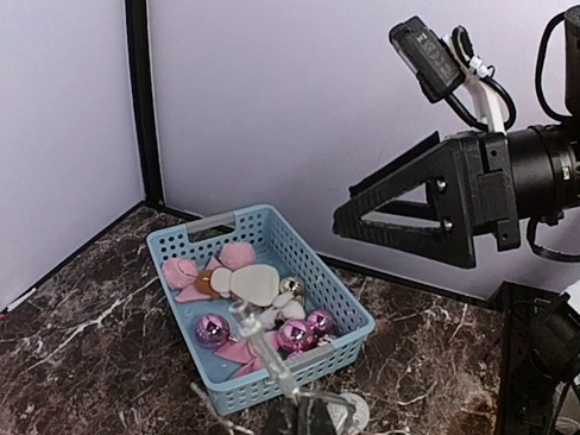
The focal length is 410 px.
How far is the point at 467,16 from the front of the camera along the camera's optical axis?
0.465m

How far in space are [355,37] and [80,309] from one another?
22.81 inches

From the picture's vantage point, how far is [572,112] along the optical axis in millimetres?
195

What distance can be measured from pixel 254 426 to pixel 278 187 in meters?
0.430

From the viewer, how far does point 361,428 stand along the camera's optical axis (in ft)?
1.405

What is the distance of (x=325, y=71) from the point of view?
593 mm

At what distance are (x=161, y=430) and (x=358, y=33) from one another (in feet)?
1.914

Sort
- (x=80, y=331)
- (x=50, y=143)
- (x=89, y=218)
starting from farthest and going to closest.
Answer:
(x=89, y=218) > (x=50, y=143) > (x=80, y=331)

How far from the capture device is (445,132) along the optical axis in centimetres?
56.3

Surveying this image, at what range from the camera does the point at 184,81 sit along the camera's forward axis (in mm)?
707

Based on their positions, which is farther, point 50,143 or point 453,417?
point 50,143

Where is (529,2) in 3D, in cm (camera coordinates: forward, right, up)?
(41.9, 31.6, 27.8)

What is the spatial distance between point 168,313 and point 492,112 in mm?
510

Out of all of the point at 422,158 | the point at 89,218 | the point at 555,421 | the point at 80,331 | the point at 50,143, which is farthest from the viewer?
the point at 89,218

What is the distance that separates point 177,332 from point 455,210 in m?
0.456

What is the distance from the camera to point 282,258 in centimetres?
66.0

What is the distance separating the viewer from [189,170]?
2.662 feet

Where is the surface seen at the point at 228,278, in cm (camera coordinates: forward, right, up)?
(60.2, -9.1, -9.2)

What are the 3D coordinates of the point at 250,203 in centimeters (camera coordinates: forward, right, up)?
(79.0, -7.7, 2.6)

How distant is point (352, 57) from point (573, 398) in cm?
58.1

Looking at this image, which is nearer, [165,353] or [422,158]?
[422,158]

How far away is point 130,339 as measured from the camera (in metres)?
0.522
